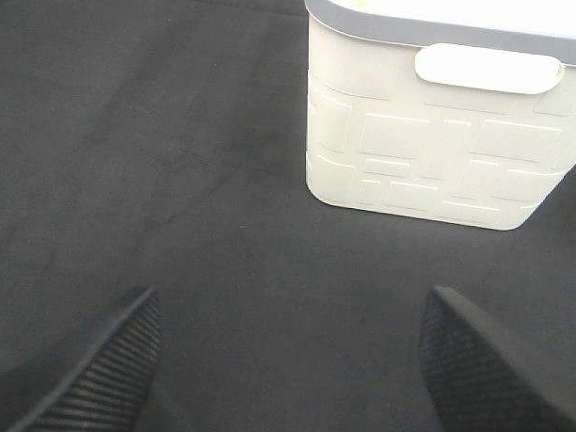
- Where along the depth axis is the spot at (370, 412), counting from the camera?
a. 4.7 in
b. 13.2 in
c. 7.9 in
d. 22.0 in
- b
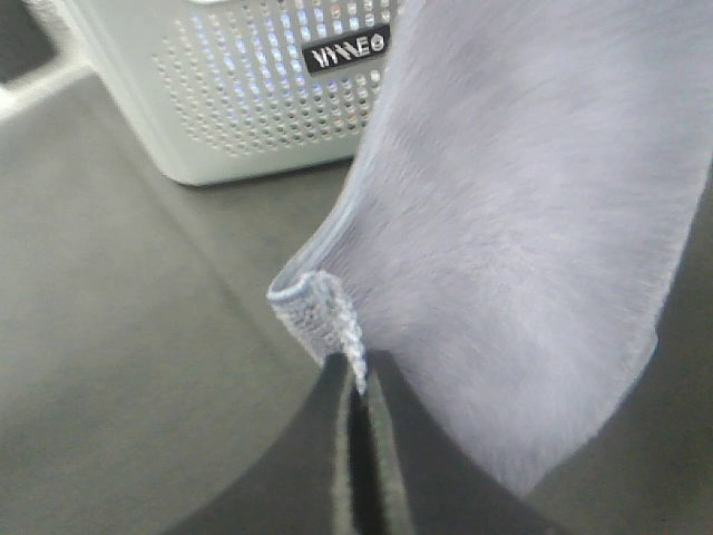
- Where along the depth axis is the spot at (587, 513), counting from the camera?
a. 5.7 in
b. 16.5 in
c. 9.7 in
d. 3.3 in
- c
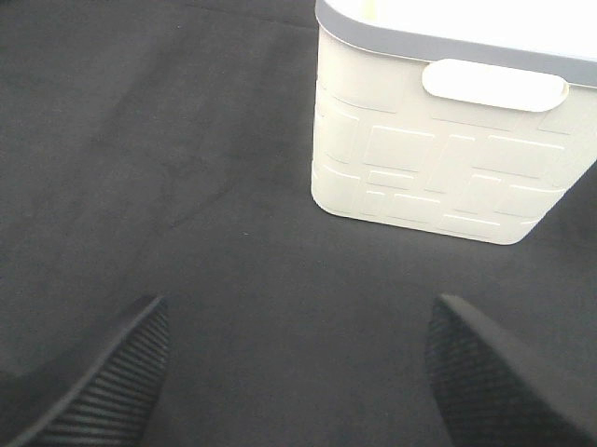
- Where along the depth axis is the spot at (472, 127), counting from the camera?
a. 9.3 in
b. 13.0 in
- b
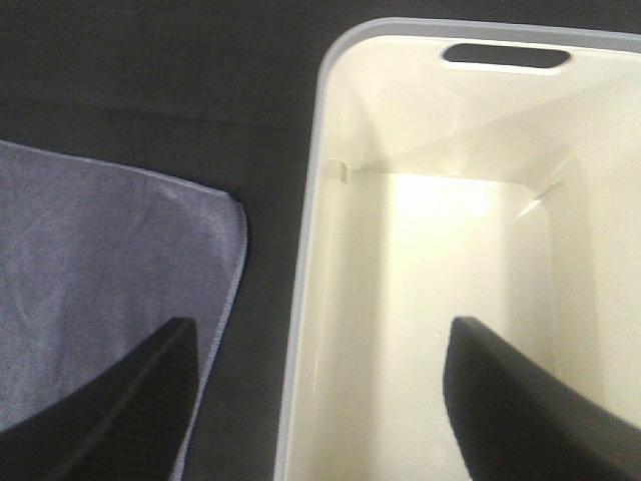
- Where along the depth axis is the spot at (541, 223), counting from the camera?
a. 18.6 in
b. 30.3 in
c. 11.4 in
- a
